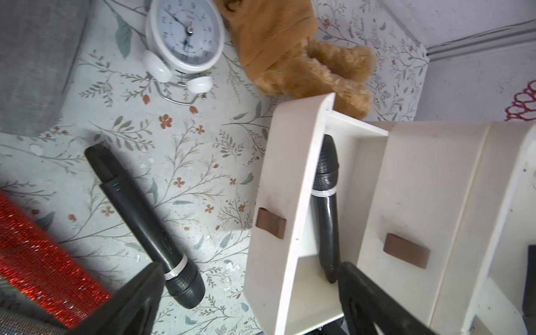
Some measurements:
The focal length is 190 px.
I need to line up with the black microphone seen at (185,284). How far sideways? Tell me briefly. From here, 97 millimeters to the left.
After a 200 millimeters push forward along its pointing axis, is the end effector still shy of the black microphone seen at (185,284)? No.
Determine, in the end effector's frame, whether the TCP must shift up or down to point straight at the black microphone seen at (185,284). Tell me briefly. The gripper should go down.
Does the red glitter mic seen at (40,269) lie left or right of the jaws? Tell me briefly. Left!
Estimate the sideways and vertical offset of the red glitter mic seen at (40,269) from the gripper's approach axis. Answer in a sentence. Move the gripper 209 millimeters to the left and 78 millimeters down.
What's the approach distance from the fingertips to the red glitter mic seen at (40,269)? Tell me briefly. Something like 57 millimeters.
